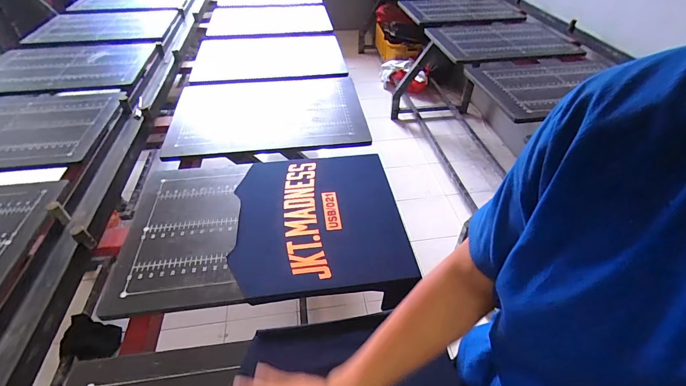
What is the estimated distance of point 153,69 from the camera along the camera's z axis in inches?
57.70

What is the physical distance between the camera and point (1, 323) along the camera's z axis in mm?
635

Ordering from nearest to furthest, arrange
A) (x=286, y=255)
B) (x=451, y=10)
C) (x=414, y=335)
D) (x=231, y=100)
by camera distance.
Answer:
(x=414, y=335) → (x=286, y=255) → (x=231, y=100) → (x=451, y=10)

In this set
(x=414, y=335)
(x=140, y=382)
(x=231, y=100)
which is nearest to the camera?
(x=414, y=335)

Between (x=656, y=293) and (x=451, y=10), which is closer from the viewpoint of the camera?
(x=656, y=293)

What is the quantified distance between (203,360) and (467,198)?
1739mm

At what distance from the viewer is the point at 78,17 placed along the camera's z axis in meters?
2.015

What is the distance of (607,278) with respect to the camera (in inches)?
9.65

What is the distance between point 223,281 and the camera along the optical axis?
0.670 metres

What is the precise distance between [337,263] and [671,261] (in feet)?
1.810

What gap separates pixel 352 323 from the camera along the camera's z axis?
59.3cm

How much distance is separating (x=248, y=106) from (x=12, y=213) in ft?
2.618

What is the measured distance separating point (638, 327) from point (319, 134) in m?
0.920

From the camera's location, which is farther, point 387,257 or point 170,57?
point 170,57

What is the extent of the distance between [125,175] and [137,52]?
40.24 inches

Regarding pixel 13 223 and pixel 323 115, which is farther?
pixel 323 115

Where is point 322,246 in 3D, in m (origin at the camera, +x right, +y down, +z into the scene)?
(-0.043, 0.115, 0.735)

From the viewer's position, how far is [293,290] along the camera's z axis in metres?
0.662

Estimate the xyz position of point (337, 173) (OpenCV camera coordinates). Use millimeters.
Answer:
(-14, -52, 916)

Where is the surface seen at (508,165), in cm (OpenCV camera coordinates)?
(122.4, -20.3, 254.4)

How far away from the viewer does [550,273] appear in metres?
0.288

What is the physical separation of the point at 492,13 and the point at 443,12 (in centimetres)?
28.4

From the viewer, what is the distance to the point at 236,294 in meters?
0.647
